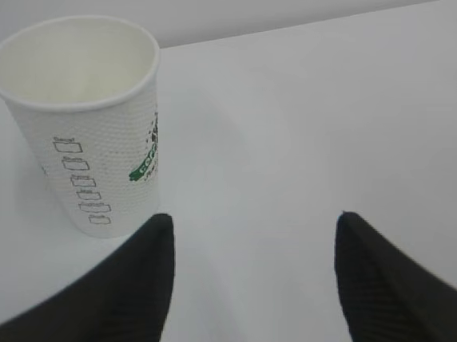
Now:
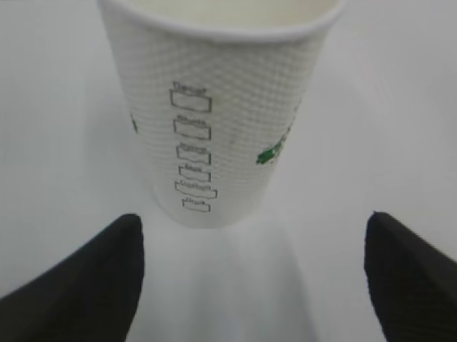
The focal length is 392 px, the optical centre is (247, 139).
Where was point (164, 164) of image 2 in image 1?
[67, 193]
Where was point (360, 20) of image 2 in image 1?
[235, 64]
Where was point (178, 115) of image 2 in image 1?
[63, 157]
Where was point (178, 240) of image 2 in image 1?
[92, 249]
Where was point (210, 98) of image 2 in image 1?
[79, 143]
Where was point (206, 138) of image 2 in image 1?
[86, 168]
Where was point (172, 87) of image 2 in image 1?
[53, 140]
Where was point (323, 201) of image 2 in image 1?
[200, 203]
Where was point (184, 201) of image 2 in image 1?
[89, 218]
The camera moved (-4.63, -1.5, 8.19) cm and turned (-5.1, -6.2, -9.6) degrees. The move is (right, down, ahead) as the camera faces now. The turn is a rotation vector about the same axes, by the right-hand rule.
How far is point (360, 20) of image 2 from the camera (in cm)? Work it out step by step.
Match in image 1: (235, 64)
Lens distortion: small
Without the rotation = (235, 64) rotated by (5.1, 6.2, 9.6) degrees = (294, 29)
Parallax in x = 294 - 360 = -66 px
Pixels from centre = 294 - 247 = 47 px
Depth = (focal length * move right - pixels from centre * move ahead) / parallax = (392 * (-4.63) - 47 * 8.19) / (-66) = (-1814.96 - 384.93) / (-66) = -2199.89 / (-66) = 33.3 cm
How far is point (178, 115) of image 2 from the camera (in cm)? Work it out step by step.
Match in image 1: (63, 157)
Lens distortion: small
Without the rotation = (63, 157) rotated by (5.1, 6.2, 9.6) degrees = (114, 96)
Parallax in x = 114 - 178 = -64 px
Pixels from centre = 114 - 247 = -133 px
Depth = (focal length * move right - pixels from centre * move ahead) / parallax = (392 * (-4.63) - (-133) * 8.19) / (-64) = (-1814.96 - (-1089.27)) / (-64) = -725.69 / (-64) = 11.3 cm
